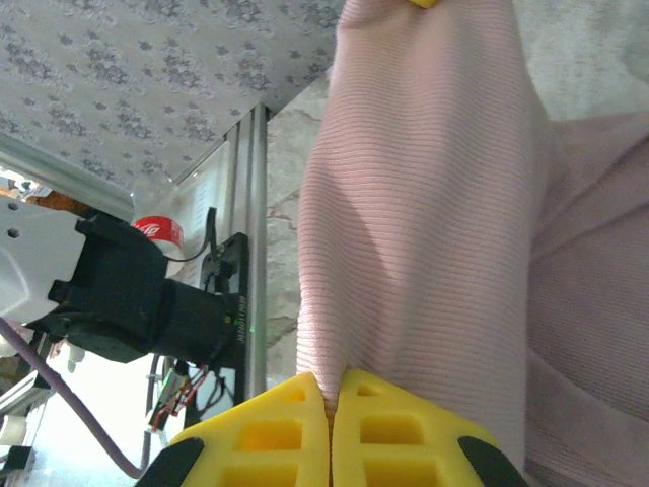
[request] Which has the larger distance to the camera, the spot at column 20, row 318 or the spot at column 78, row 68?
[reply] The spot at column 78, row 68.
